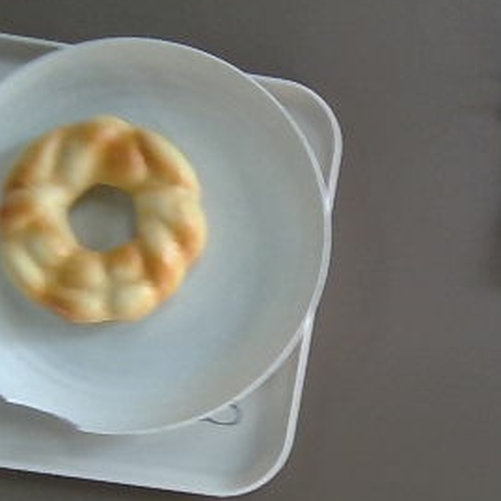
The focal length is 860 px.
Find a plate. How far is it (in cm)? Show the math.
Pixel: (149, 375)
Opposite edges: (125, 40), (125, 433)
Apparent span = 433 - 40 = 393 px
Physical span ~ 19.6 cm
Depth = focal length * physical span / apparent span = 860 * 19.6 / 393 = 42.9 cm
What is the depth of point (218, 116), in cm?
44.8
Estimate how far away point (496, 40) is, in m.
0.471
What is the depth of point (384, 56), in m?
0.466
